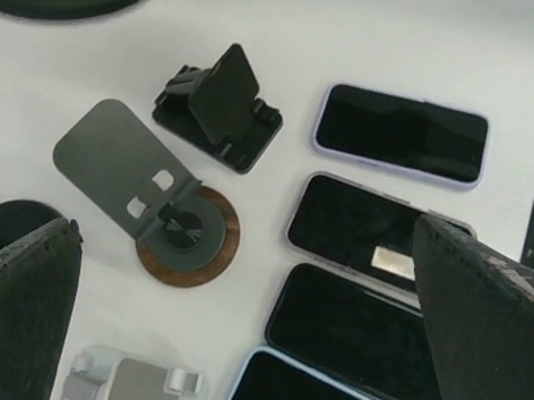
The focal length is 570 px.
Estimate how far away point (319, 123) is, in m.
0.528
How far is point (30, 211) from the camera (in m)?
0.518
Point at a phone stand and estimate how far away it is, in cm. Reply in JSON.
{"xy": [178, 218], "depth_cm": 49.9}
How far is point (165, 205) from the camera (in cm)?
45.6
